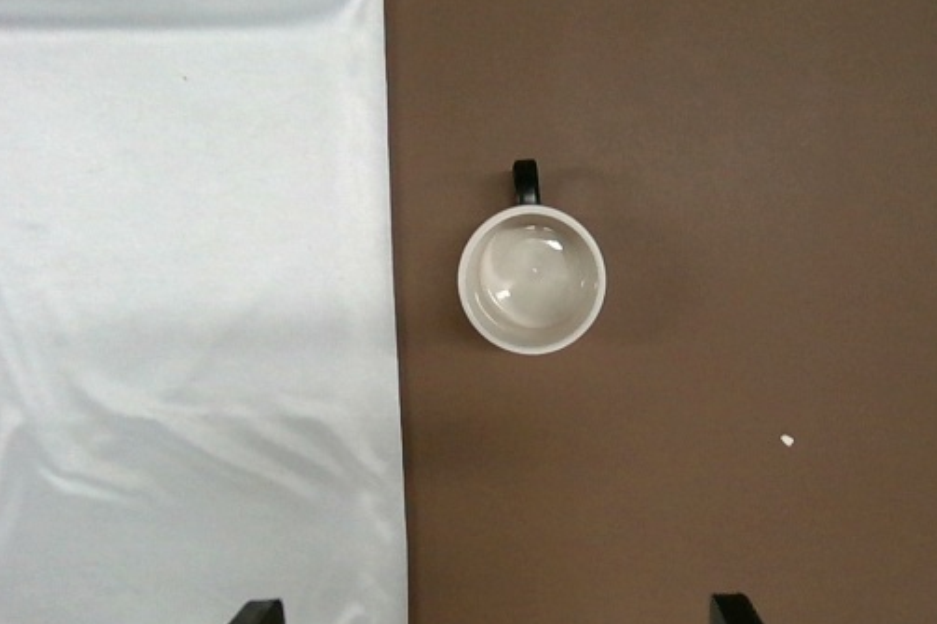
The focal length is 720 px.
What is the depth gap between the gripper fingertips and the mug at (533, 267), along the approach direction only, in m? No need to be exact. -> About 0.39 metres along the axis.
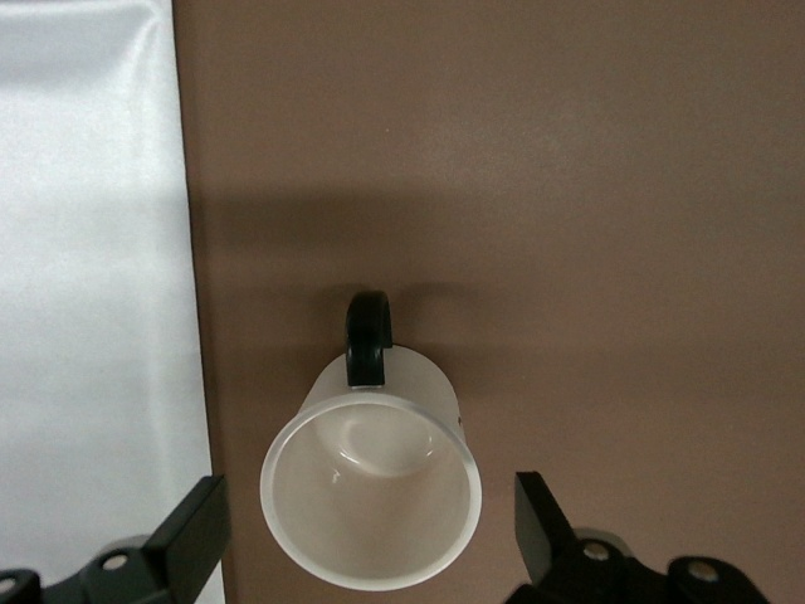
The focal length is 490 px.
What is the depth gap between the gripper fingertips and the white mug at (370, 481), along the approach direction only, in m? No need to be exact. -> About 0.12 metres along the axis.
